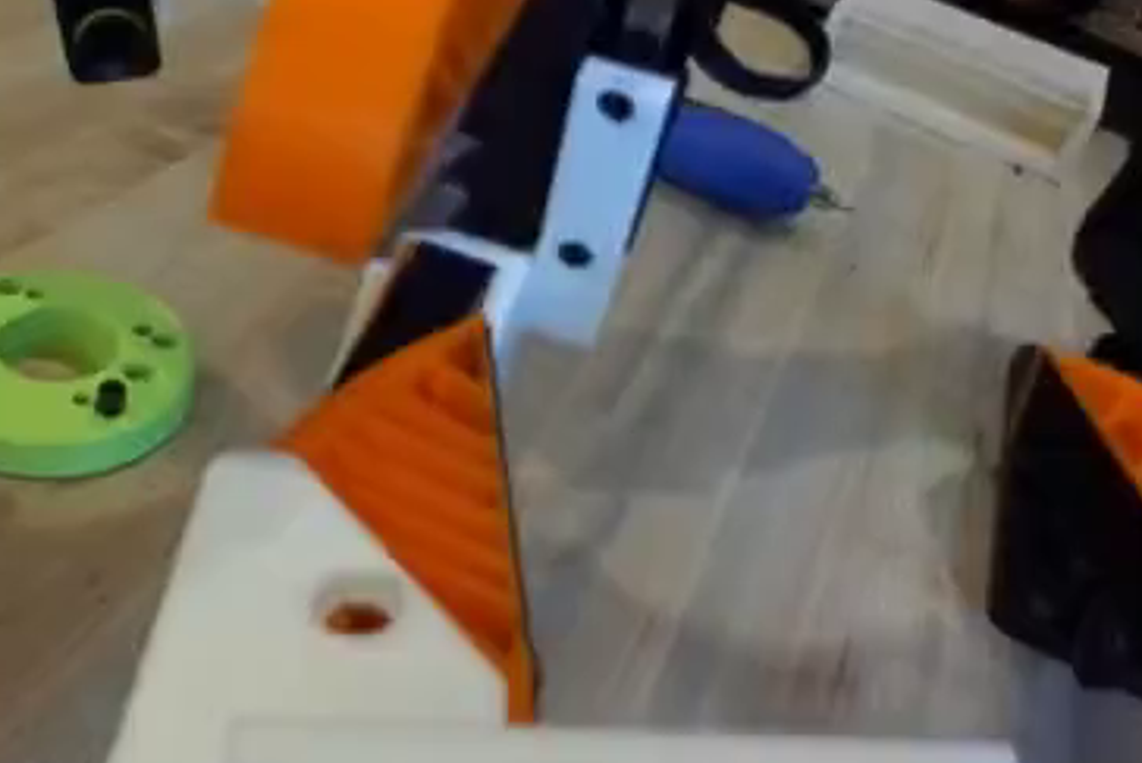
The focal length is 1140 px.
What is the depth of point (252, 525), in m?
0.120
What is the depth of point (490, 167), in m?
0.241
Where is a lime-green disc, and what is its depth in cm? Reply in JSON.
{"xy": [51, 356], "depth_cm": 39.4}
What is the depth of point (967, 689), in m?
0.380
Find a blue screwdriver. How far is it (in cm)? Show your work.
Location: (729, 161)
Edges: (734, 212), (773, 133)
Span in the image = √((773 − 734)² + (212 − 133)²) = 88 px
True span ≈ 4.5 cm
Depth = focal length × true span ÷ span in the image = 1140 × 4.5 ÷ 88 = 58.3 cm
